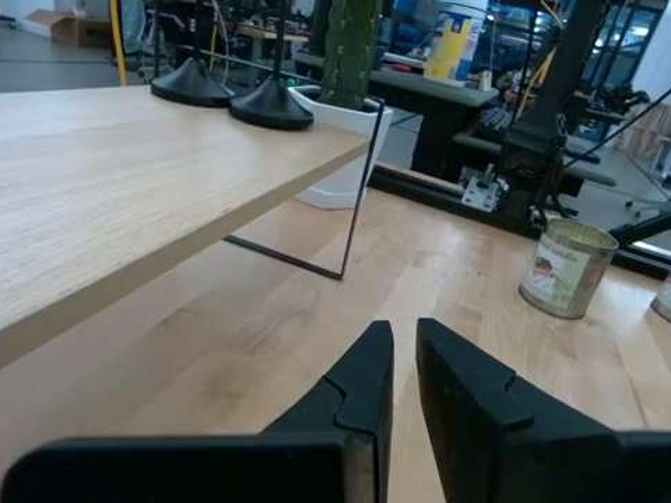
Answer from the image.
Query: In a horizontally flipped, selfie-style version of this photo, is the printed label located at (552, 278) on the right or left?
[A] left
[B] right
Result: A
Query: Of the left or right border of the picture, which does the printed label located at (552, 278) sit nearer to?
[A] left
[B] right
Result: B
